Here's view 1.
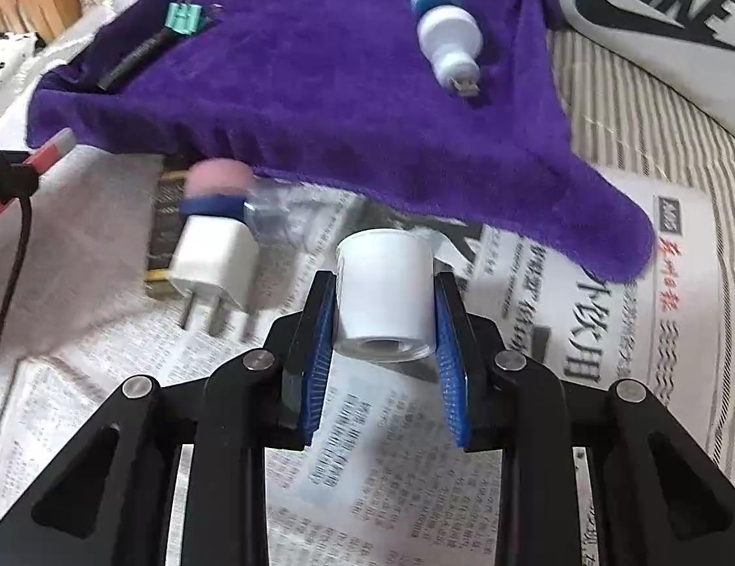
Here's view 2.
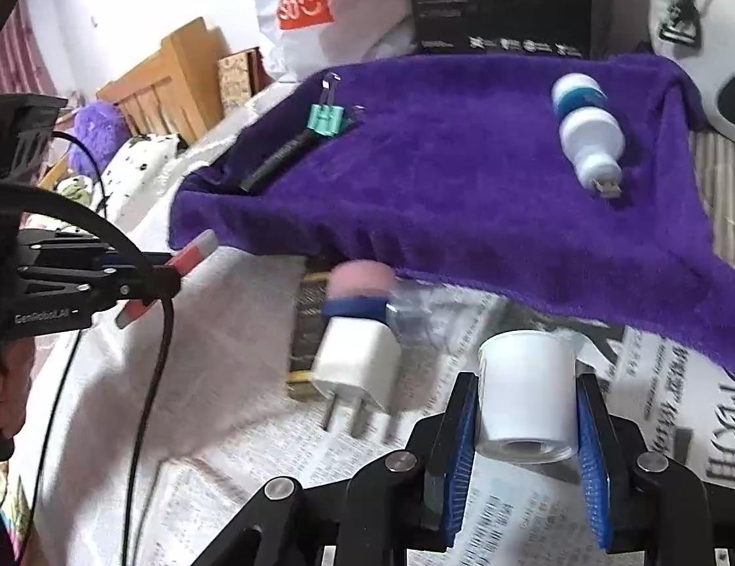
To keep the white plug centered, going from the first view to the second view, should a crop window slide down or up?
down
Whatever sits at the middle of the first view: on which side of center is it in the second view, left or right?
right
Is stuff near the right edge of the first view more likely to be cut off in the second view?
yes
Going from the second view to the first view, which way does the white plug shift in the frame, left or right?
left
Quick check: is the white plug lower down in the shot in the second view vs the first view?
yes
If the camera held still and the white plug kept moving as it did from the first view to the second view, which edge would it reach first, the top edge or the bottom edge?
the bottom edge
